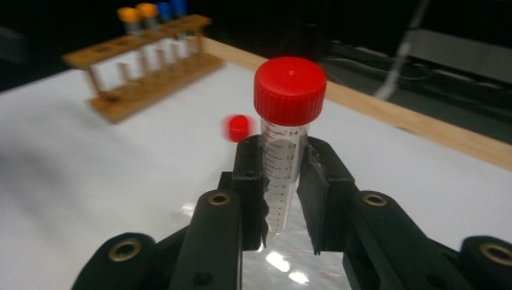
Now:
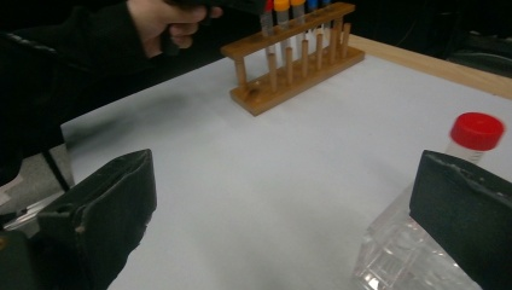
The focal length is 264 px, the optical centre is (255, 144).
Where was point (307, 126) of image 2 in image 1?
[164, 131]
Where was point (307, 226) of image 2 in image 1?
[152, 224]
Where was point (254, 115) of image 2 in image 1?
[112, 123]
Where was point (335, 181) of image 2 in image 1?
[183, 179]
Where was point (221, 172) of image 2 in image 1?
[69, 185]
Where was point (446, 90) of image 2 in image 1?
hidden
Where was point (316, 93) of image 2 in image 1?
[177, 99]
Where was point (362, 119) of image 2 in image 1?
[215, 120]
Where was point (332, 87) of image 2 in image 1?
[192, 93]
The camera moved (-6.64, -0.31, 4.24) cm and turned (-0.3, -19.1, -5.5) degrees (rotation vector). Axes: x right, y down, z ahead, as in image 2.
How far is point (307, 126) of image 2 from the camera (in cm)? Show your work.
Match in image 1: (164, 131)
Lens distortion: small
Without the rotation = (164, 131) rotated by (0.3, 19.1, 5.5) degrees = (257, 126)
Disparity in x = 257 − 307 = -50 px
Pixels from centre = 257 − 255 = 2 px
Depth = (focal length × move right − pixels from centre × move ahead) ÷ disparity = (264 × (-6.64) − 2 × 4.24) ÷ (-50) = (-1752.96 − 8.48) ÷ (-50) = -1761.44 ÷ (-50) = 35.2 cm
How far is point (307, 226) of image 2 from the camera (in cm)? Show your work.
Match in image 1: (152, 224)
Lens distortion: small
Without the rotation = (152, 224) rotated by (0.3, 19.1, 5.5) degrees = (238, 211)
Disparity in x = 238 − 307 = -69 px
Pixels from centre = 238 − 255 = -17 px
Depth = (focal length × move right − pixels from centre × move ahead) ÷ disparity = (264 × (-6.64) − (-17) × 4.24) ÷ (-69) = (-1752.96 − (-72.08)) ÷ (-69) = -1680.88 ÷ (-69) = 24.4 cm
